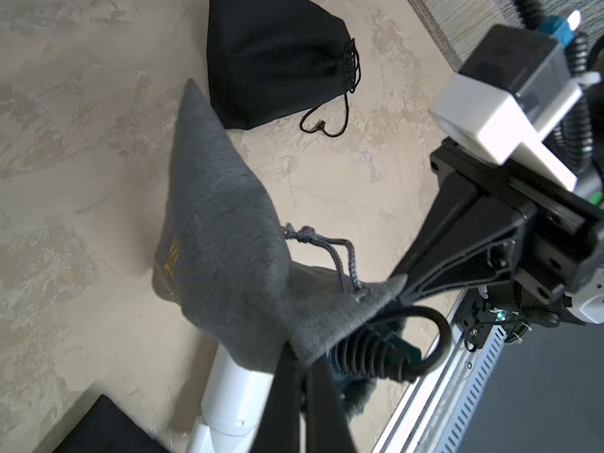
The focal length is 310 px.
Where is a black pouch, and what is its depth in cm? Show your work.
Position in the image: (283, 60)
Opposite edges: (207, 36), (353, 41)
Apparent span = sqrt((353 - 207)**2 + (41 - 36)**2) = 146 px
Actual span ~ 19.3 cm
Depth = focal length * actual span / apparent span = 310 * 19.3 / 146 = 41.0 cm
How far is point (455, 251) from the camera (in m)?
0.181
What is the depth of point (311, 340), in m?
0.089
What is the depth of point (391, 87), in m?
0.566
